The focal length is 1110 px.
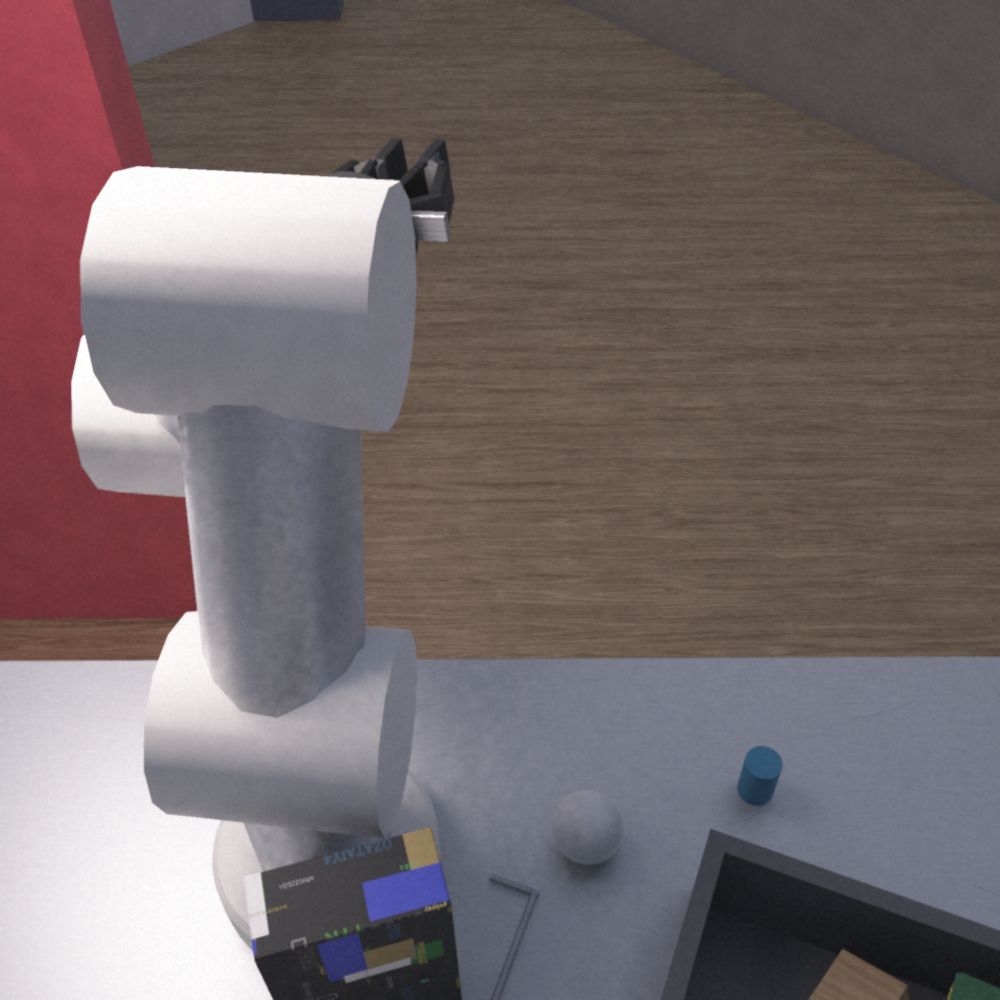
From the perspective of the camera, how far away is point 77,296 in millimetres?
1366

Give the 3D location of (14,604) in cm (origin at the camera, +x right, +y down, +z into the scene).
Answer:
(-80.2, 17.3, 182.9)

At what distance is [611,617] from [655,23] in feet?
6.912

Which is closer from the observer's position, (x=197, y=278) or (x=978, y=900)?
(x=197, y=278)

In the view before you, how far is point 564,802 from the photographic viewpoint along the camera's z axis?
661 mm

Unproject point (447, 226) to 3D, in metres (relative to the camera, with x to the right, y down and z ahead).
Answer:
(-0.033, -0.172, 0.695)

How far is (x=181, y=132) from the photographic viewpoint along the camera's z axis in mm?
2945

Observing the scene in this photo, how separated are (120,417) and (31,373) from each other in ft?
3.363

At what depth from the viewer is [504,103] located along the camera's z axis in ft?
9.932

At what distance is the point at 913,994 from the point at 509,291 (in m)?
1.995

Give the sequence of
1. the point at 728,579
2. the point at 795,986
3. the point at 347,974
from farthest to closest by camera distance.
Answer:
the point at 728,579
the point at 795,986
the point at 347,974

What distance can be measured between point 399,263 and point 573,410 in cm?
174.8

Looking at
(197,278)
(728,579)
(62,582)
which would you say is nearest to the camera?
(197,278)

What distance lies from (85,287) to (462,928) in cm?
42.4

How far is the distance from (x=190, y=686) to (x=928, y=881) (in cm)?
44.9

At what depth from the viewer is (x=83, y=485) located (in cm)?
161.7

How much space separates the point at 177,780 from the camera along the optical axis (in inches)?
20.09

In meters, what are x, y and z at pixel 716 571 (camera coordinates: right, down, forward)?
(0.374, 0.123, 1.912)

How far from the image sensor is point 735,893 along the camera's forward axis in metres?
0.625

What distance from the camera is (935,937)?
57.5 centimetres

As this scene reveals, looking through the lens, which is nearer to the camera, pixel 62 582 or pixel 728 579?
pixel 62 582

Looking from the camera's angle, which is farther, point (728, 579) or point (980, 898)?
point (728, 579)

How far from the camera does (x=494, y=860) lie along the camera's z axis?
67.4 centimetres
